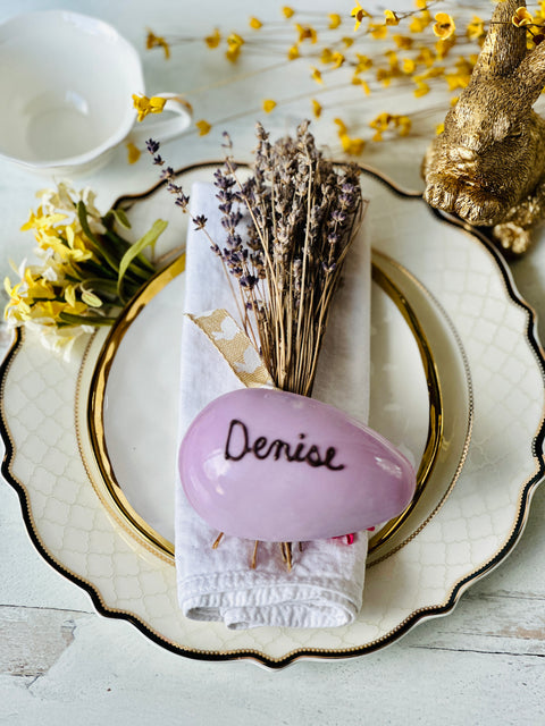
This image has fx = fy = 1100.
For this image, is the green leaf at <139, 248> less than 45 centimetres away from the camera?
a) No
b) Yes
a) No

